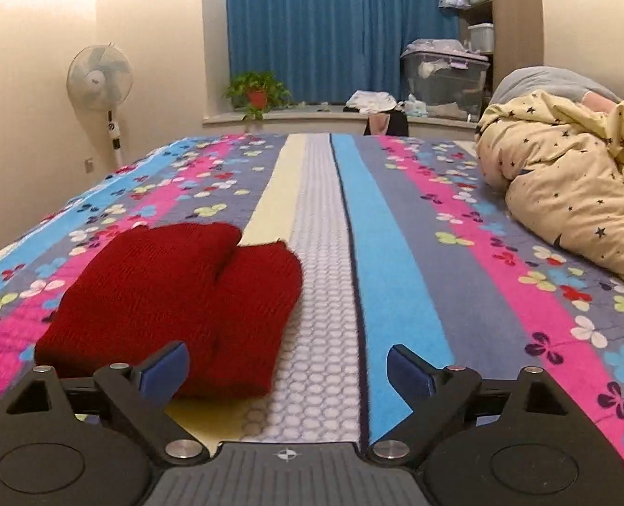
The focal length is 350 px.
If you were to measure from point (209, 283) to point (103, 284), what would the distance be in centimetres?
11.8

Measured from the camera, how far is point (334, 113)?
2.08 meters

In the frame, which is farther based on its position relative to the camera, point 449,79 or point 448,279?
point 449,79

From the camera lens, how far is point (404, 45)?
2.35 m

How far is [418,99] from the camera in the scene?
211.4cm

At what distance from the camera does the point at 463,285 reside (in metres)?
0.50

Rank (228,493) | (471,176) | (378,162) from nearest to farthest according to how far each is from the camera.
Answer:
(228,493), (471,176), (378,162)

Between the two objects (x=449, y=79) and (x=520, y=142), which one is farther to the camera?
(x=449, y=79)

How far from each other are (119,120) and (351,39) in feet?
5.89

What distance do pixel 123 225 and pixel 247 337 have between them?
1.817ft

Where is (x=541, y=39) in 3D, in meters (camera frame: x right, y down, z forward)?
(1.570, -1.444, 1.664)

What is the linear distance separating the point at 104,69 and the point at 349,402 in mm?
2158

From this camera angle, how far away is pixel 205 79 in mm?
1958

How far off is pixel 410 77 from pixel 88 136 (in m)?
2.26

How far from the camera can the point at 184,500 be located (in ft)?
0.14

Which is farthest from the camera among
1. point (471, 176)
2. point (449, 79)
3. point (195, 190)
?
point (449, 79)

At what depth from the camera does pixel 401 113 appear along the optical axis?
203.5cm

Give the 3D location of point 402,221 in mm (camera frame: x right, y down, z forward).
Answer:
(189, -66, 719)

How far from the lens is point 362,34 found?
2.30 meters

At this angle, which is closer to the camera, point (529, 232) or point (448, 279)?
point (448, 279)

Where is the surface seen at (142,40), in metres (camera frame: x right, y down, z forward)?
(-1.070, -1.399, 1.784)

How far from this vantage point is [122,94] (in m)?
1.75
